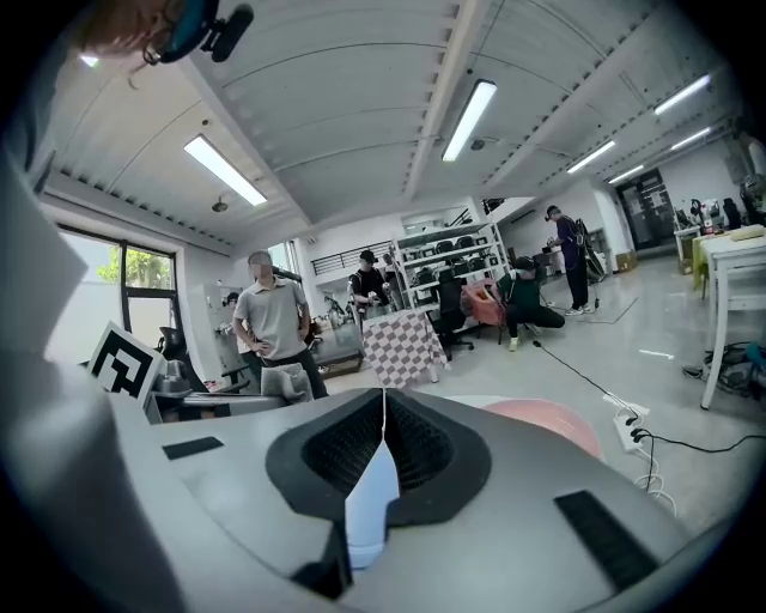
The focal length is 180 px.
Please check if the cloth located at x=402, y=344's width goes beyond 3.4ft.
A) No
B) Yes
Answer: A
